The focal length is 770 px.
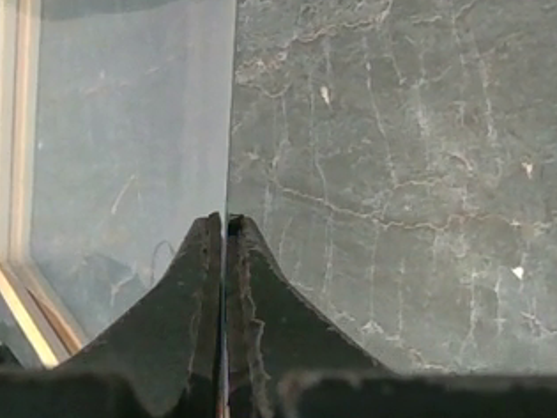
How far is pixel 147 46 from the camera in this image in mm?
322

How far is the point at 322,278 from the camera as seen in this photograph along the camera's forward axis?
0.240m

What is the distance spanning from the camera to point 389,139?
0.210m

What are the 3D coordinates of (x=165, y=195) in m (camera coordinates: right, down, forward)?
(-0.048, -0.006, 0.320)

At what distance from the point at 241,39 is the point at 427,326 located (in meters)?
0.117

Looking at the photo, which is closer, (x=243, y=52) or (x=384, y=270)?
(x=384, y=270)

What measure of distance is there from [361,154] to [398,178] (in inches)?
0.62

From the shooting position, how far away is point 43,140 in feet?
1.460

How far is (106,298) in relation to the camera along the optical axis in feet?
1.262

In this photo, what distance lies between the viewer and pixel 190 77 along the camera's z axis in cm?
29.4

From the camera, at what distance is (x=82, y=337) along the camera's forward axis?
41.4 centimetres

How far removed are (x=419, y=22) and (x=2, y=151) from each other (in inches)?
14.78

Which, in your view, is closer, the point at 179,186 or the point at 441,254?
the point at 441,254

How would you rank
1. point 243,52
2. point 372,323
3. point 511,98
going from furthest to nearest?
point 243,52, point 372,323, point 511,98

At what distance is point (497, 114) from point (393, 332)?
70mm

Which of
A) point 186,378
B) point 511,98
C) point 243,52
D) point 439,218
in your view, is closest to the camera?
point 186,378

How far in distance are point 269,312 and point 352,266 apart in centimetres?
13.4

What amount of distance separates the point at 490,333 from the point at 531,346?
1.1 centimetres

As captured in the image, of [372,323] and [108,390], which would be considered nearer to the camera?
[108,390]

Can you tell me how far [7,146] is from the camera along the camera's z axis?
493 mm

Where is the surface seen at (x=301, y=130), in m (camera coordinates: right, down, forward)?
(0.007, -0.025, 0.240)

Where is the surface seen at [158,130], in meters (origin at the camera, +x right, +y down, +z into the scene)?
(-0.051, -0.034, 0.321)

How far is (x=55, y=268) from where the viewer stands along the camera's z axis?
1.460 ft
